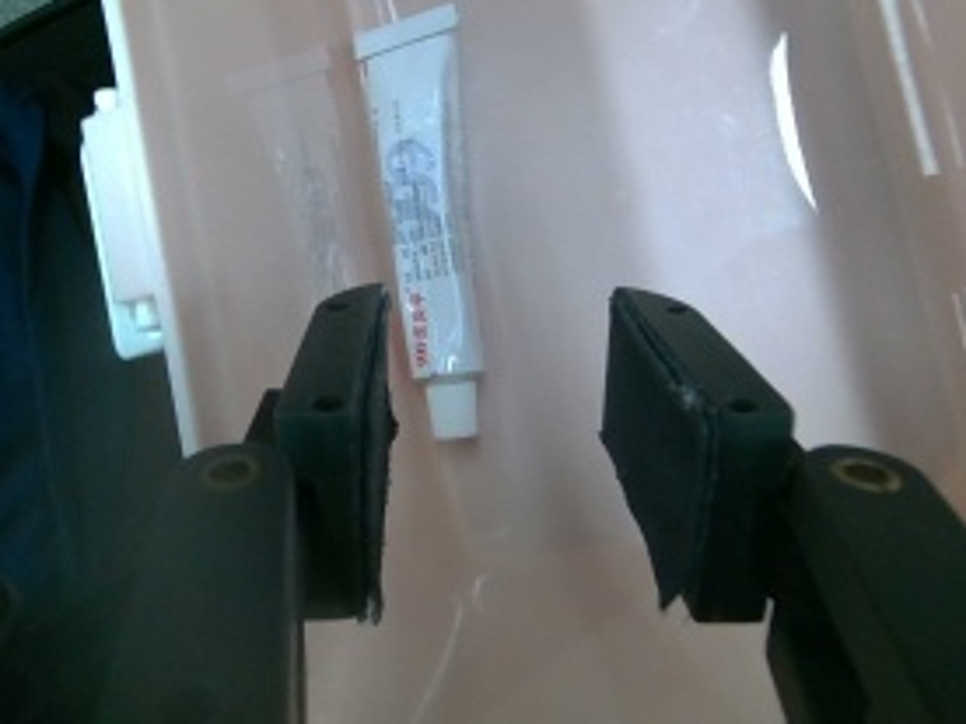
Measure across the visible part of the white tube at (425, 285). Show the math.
Actual size ≈ 12.8 cm
Edge pixels: (406, 17), (437, 439)
Apparent size = sqrt((437 - 406)^2 + (439 - 17)^2) = 423 px
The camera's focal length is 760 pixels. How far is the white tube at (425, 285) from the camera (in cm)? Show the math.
Depth = focal length * actual size / apparent size = 760 * 12.8 / 423 = 23.0 cm
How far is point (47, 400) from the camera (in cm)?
31.2
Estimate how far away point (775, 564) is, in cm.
7.4
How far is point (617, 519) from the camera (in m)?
0.227
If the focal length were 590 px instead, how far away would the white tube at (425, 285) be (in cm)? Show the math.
Depth = focal length * actual size / apparent size = 590 * 12.8 / 423 = 17.9 cm
